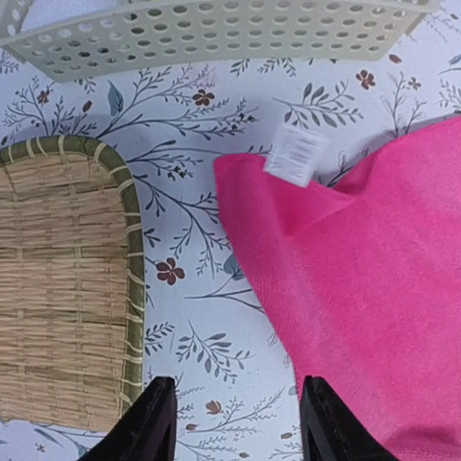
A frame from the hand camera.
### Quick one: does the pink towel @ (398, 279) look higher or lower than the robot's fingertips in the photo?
higher

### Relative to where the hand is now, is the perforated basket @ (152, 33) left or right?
left

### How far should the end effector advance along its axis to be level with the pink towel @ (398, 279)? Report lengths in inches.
4.6

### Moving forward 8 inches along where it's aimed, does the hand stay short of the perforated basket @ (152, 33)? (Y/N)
N

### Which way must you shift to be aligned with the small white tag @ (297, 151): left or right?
right

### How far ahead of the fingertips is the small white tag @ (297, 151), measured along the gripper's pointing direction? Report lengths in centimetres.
16.2

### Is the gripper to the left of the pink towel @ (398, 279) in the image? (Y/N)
Y

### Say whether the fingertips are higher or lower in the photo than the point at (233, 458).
higher

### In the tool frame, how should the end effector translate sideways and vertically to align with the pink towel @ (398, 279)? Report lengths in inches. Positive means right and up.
[4.5, -1.6]

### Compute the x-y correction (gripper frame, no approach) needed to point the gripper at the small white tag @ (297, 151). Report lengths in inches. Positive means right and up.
[1.6, 1.5]

